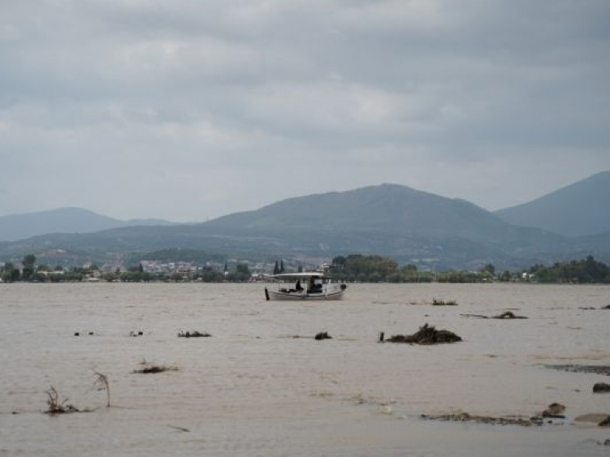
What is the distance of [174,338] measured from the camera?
6339 centimetres

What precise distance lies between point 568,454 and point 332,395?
42.3ft

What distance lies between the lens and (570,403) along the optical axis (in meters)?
30.9

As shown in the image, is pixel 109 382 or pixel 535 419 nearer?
pixel 535 419

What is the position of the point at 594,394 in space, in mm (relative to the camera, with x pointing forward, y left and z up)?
(32941, -9729, -5576)

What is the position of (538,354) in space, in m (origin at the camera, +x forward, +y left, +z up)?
(51.62, -12.32, -6.63)

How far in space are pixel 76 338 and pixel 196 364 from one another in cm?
2151

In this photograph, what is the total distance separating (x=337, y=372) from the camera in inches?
1669

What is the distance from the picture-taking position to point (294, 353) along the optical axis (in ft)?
171

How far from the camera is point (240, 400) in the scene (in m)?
33.1

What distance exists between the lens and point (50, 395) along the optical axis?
102 ft

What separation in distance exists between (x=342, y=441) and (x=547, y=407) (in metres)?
7.95

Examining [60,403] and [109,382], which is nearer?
[60,403]

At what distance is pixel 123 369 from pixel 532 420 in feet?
68.8

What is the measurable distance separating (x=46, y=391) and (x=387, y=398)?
37.5ft

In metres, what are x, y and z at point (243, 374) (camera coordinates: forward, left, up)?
(41.27, 2.59, -6.13)

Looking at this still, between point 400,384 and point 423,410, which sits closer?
point 423,410

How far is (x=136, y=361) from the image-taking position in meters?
46.7

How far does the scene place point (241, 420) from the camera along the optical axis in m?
28.7

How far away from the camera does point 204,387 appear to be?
1438 inches

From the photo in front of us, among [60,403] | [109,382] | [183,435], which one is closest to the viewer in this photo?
[183,435]

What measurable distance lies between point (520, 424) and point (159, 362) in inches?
926

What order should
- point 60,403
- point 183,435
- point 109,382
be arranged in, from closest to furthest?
point 183,435, point 60,403, point 109,382
